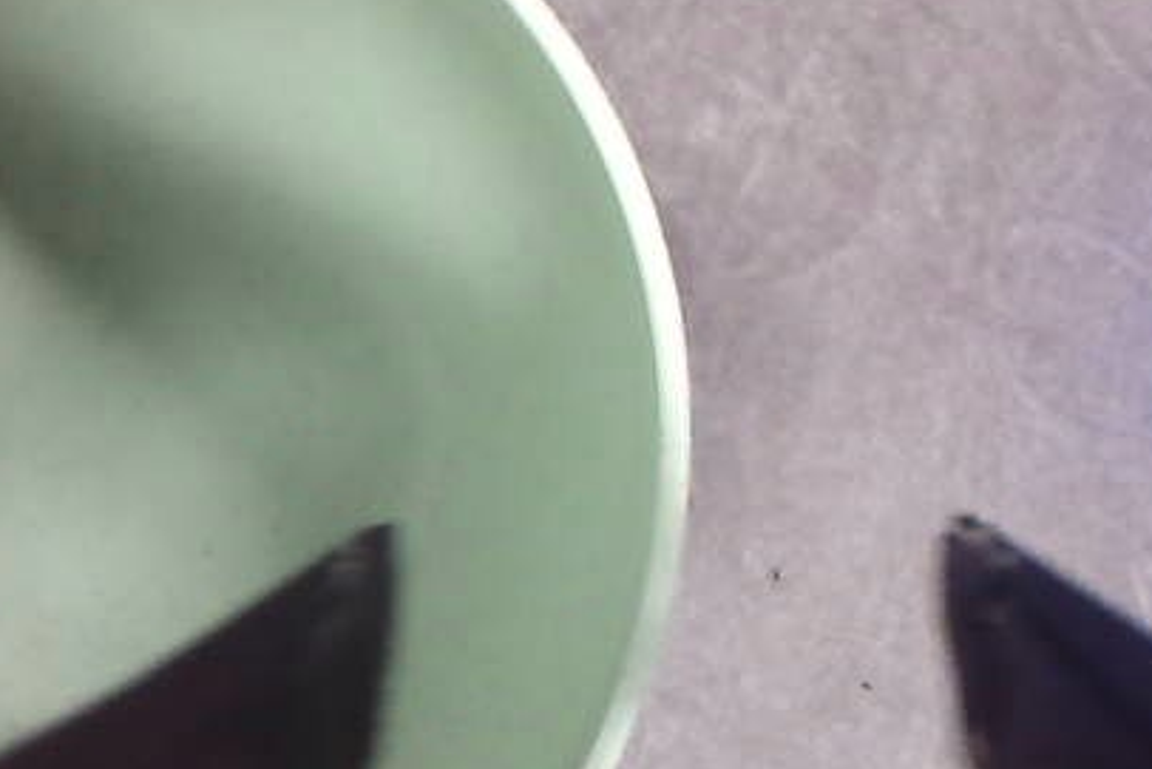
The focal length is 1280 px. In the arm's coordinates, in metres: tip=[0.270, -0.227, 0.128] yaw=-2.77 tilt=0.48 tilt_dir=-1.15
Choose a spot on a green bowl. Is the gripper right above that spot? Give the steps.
Green bowl: pixel (171, 276)
Where the gripper would land: (674, 550)
Offset right in the image ≈ -0.093 m
Offset up in the image ≈ 0.044 m
Image right, in the arm's axes = (cos(yaw), sin(yaw)) = (cos(-2.77), sin(-2.77)) = (-0.932, -0.363)
Image up, in the arm's axes = (-sin(yaw), cos(yaw)) = (0.363, -0.932)
Move = offset right × image right + offset up × image up = -0.093 × (-0.932, -0.363) + 0.044 × (0.363, -0.932) = (0.103, -0.007) m
Goal = tip + move = (0.270, -0.227) + (0.103, -0.007) = (0.373, -0.234) m
Distance to move = √(0.103² + (-0.007)²) = 0.103 m
Lined up (within 0.02 m)? 0.103 ≥ 0.02, so no
